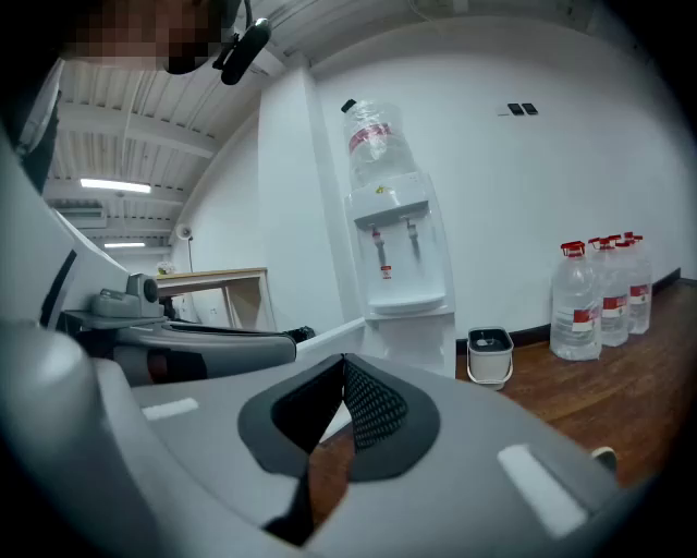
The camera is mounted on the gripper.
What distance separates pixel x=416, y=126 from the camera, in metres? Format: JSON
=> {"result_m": 0.748}
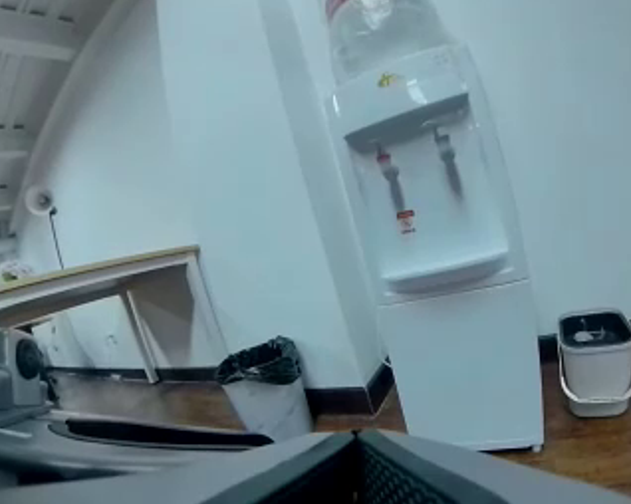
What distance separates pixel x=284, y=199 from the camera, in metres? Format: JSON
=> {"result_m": 0.857}
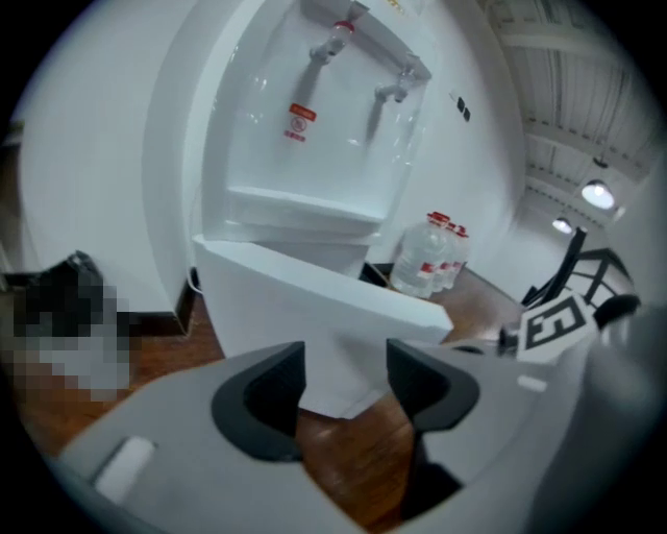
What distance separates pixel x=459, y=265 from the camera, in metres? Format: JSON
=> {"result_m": 1.088}
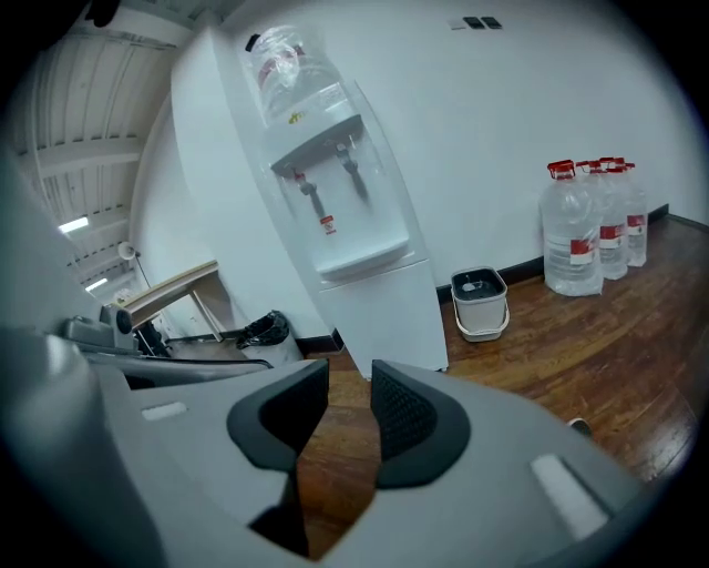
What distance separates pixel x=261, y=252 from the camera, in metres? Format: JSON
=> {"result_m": 0.657}
